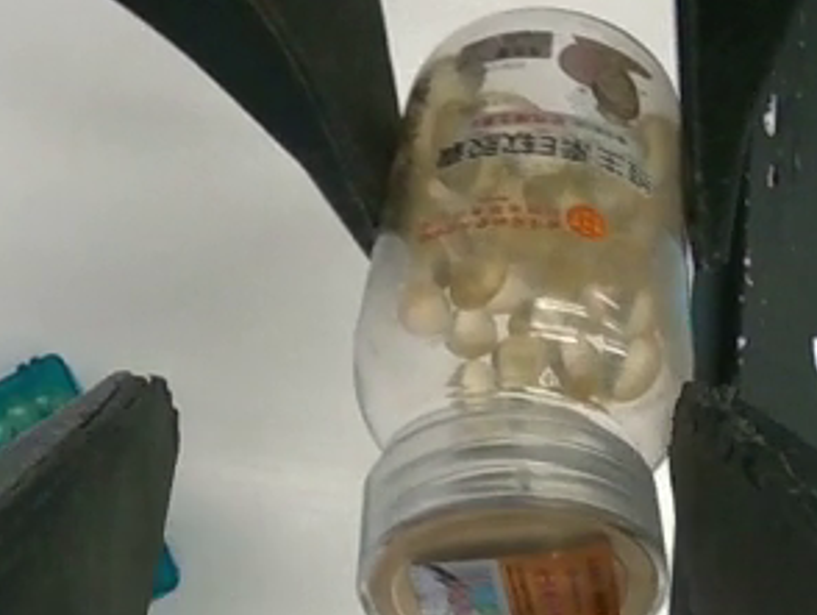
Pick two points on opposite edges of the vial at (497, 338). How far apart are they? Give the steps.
Actual span ~ 4.8 cm
Endpoints: (356, 341), (687, 334)
Span in the image = sqrt((687 - 356)**2 + (341 - 334)**2) = 331 px
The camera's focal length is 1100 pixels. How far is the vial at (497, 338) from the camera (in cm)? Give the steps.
Distance = focal length * actual span / span in the image = 1100 * 4.8 / 331 = 16.0 cm
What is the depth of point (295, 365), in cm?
38.1
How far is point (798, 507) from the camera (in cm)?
9.9
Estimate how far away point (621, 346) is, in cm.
14.7
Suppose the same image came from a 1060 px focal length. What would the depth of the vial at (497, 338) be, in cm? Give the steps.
Distance = focal length * actual span / span in the image = 1060 * 4.8 / 331 = 15.4 cm
